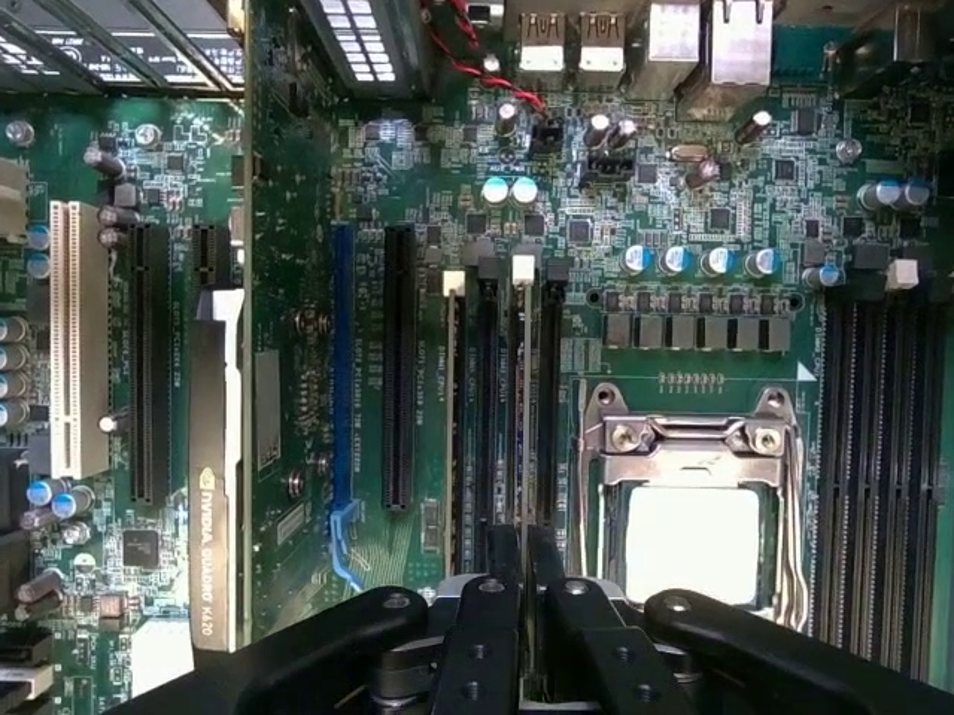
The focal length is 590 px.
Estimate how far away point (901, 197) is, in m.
0.18
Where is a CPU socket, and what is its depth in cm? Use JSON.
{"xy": [701, 507], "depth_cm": 18.8}
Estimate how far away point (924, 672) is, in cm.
19.5
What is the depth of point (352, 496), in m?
0.19
